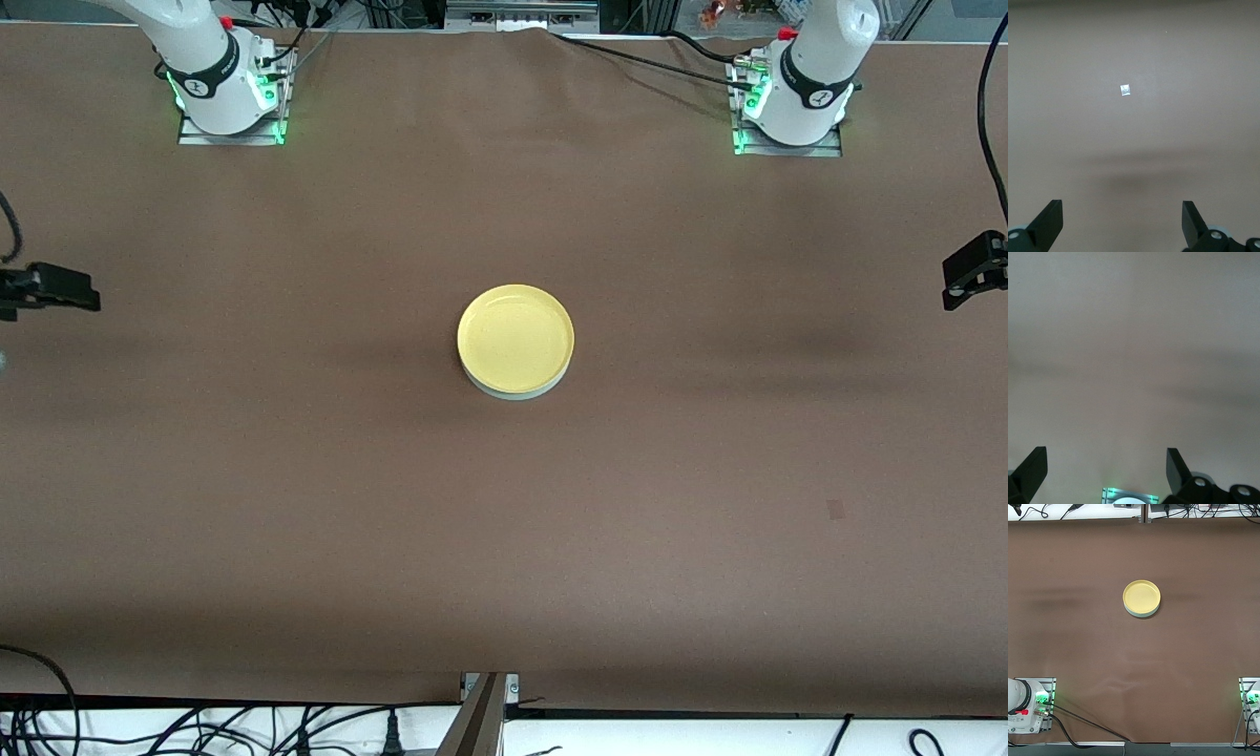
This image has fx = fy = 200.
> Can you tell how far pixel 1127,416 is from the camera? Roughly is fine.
About 59 cm.
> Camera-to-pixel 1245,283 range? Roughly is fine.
About 46 cm.
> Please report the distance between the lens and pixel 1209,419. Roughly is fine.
About 58 cm.
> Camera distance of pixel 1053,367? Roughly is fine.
About 55 cm.
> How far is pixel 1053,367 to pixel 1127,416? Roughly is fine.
About 25 cm.
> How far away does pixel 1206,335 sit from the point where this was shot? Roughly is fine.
About 50 cm.
